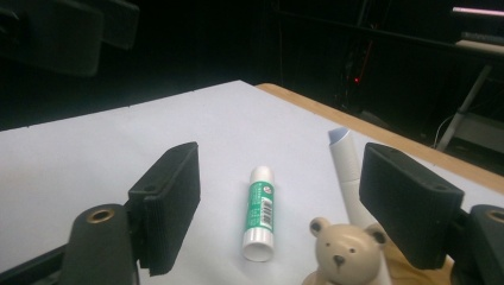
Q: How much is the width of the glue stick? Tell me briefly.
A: A gripper closing on the glue stick needs an opening of about 2.2cm.
